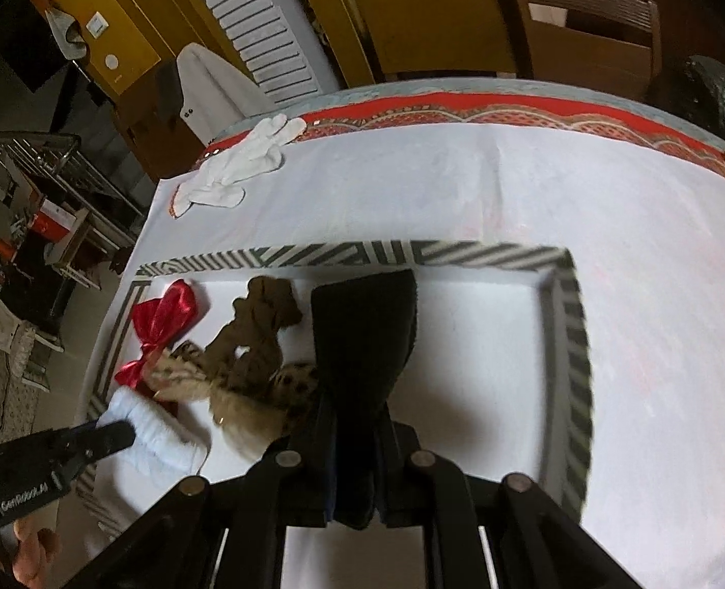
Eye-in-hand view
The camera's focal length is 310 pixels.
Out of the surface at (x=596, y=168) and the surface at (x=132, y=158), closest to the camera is the surface at (x=596, y=168).
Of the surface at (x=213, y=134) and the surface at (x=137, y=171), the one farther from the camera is the surface at (x=137, y=171).
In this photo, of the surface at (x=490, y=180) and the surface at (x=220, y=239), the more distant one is the surface at (x=220, y=239).
